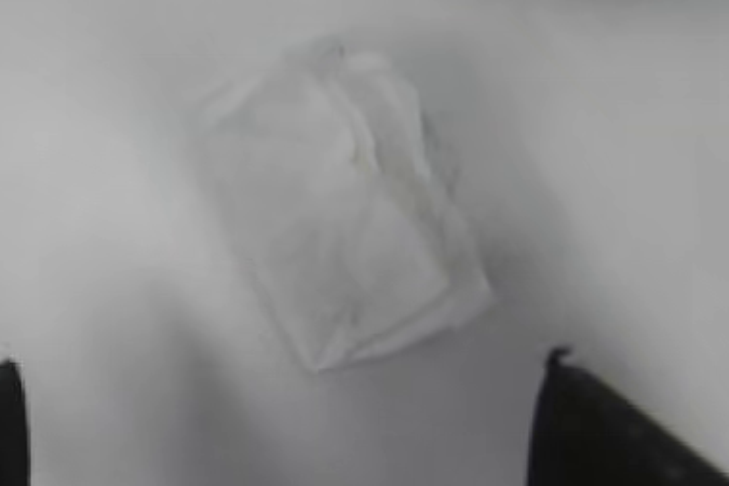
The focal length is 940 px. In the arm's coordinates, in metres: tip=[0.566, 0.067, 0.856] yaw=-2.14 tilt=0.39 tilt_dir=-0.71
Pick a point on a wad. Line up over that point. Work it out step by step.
Wad: at (344, 224)
Going straight down, the gripper lands at: (248, 342)
Error right in the picture: about 0.018 m
Error up in the picture: about 0.027 m
Picture right, in the arm's axes = (cos(yaw), sin(yaw)) = (cos(-2.14), sin(-2.14)) = (-0.539, -0.842)
Picture up, in the arm's axes = (-sin(yaw), cos(yaw)) = (0.842, -0.539)
Move = error right * picture right + error up * picture up = 0.018 * (-0.539, -0.842) + 0.027 * (0.842, -0.539) = (0.013, -0.030) m
Goal = tip + move = (0.566, 0.067) + (0.013, -0.030) = (0.579, 0.037) m
Distance to move = sqrt(0.013^2 + (-0.030)^2) = 0.033 m
Lined up to begin with (within 0.02 m)? 0.033 >= 0.02, so no
